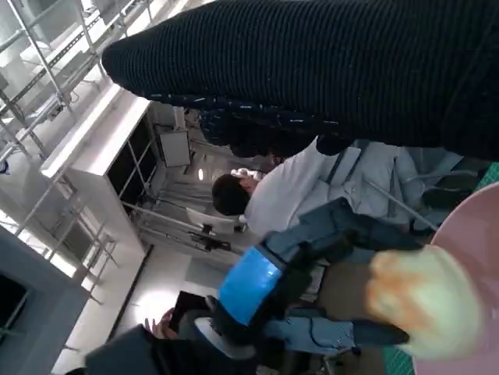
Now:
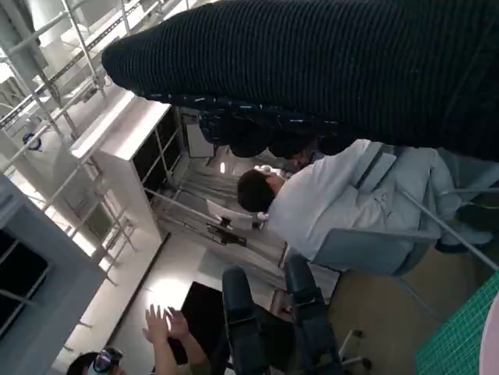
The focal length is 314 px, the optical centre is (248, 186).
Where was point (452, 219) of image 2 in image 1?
[418, 204]
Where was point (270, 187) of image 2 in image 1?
[244, 189]
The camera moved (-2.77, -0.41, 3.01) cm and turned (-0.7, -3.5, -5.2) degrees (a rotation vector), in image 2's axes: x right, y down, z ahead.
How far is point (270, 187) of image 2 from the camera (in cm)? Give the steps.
In image 1: (244, 189)
Lens distortion: small
Without the rotation = (244, 189) rotated by (0.7, 3.5, 5.2) degrees = (263, 186)
Disparity in x = 263 − 270 = -7 px, too small to triangulate
Depth ≈ 136.3 cm
